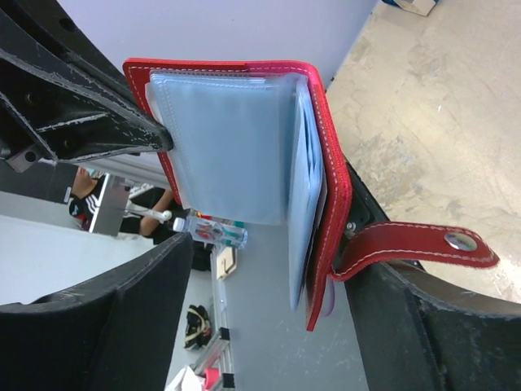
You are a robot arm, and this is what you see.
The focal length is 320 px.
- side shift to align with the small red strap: 4.0 cm to the right
